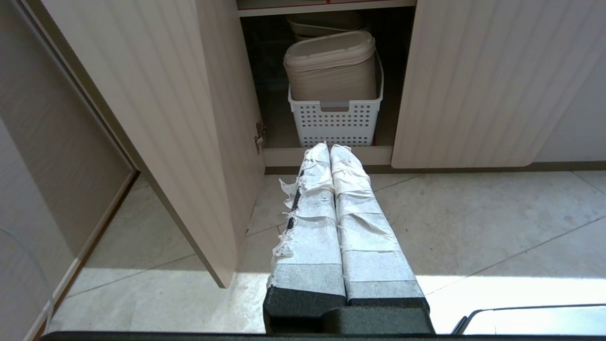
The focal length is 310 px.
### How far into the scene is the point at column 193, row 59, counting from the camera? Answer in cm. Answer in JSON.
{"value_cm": 52.2}

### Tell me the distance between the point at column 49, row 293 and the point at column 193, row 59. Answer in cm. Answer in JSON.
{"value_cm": 68.9}

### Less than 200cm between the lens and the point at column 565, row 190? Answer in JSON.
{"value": true}

